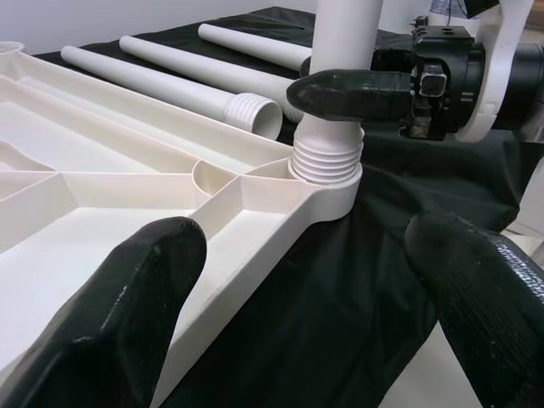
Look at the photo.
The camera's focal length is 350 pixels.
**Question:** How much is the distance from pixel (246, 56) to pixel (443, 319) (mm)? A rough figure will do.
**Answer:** 488 millimeters

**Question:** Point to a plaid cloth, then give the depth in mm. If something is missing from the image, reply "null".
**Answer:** null

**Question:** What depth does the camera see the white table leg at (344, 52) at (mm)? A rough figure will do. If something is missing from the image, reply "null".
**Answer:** 177 millimeters

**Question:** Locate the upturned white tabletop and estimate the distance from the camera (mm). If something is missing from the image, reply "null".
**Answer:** (101, 212), 214 millimeters

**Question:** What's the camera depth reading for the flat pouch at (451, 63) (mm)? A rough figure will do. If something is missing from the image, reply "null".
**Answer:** null

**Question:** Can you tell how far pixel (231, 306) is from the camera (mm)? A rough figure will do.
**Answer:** 170 millimeters

